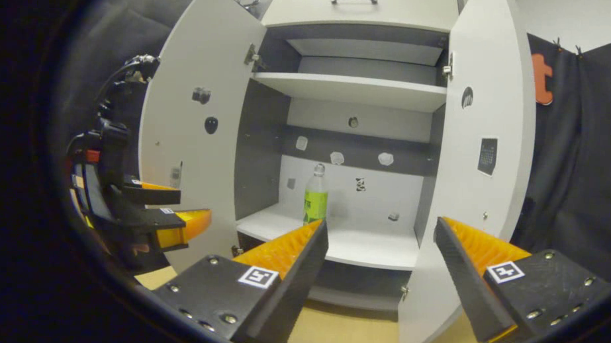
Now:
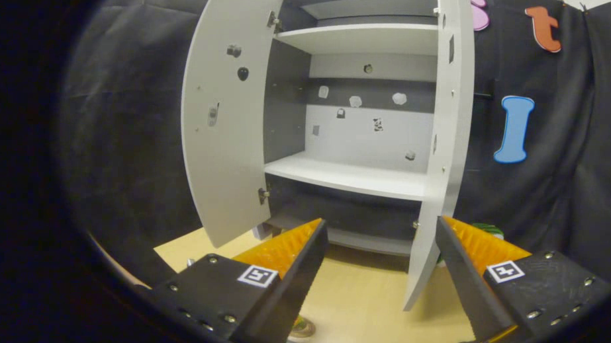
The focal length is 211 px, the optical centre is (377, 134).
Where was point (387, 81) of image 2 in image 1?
[373, 138]
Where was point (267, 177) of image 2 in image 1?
[240, 236]
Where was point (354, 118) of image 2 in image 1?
[334, 176]
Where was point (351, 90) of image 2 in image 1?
[333, 144]
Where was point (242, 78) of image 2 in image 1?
[210, 130]
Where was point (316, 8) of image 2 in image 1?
[303, 44]
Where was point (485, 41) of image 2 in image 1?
hidden
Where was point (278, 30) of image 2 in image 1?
[256, 69]
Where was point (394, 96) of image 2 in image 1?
[380, 156]
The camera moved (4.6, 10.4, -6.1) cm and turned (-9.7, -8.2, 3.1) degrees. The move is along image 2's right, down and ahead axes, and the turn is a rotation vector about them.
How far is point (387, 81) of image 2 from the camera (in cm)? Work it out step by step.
In image 1: (373, 138)
Lens distortion: too large to triangulate
Estimated depth: about 70.2 cm
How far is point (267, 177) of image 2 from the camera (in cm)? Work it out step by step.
In image 1: (240, 236)
Lens distortion: too large to triangulate
Estimated depth: about 58.3 cm
